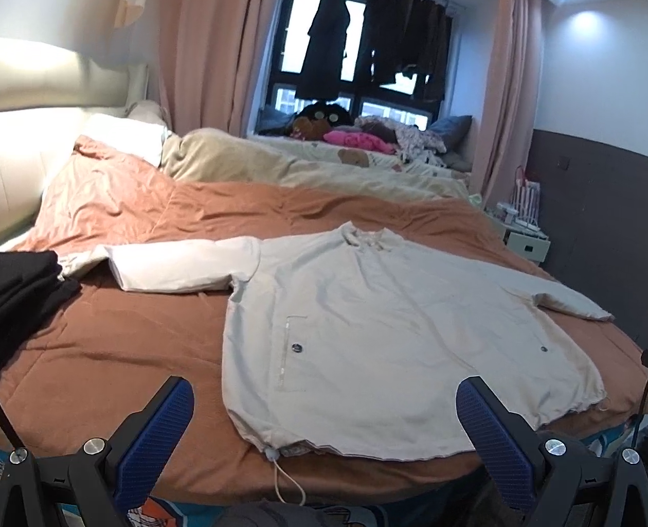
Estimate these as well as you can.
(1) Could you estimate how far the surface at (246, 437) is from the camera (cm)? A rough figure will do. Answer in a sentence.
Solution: From the viewpoint of this photo, the surface at (246, 437) is 25 cm away.
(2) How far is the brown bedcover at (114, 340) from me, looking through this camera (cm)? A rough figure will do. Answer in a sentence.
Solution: Relative to the camera, the brown bedcover at (114, 340) sits at a depth of 35 cm.
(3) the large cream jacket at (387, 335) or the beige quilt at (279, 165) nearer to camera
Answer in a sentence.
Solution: In the comparison between the large cream jacket at (387, 335) and the beige quilt at (279, 165), the closer to the camera is the large cream jacket.
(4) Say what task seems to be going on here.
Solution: Folding clothes on a bed
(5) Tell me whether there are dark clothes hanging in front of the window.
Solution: Yes, there are.
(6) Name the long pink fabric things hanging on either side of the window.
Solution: They are curtains.
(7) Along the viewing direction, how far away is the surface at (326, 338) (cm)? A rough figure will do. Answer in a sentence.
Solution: The camera is separated from the surface at (326, 338) by 43 cm.
